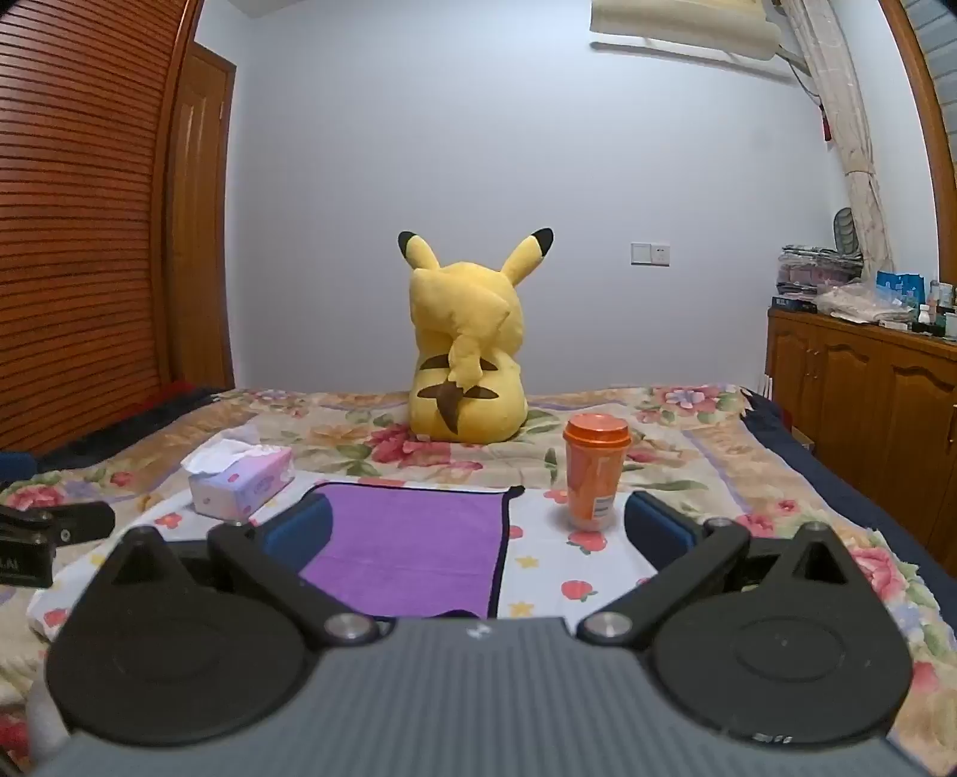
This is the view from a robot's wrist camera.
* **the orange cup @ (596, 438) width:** 6 centimetres
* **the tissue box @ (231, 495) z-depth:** 50 centimetres
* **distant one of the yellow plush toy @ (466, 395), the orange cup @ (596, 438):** the yellow plush toy
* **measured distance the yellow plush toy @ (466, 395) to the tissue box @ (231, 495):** 47 centimetres
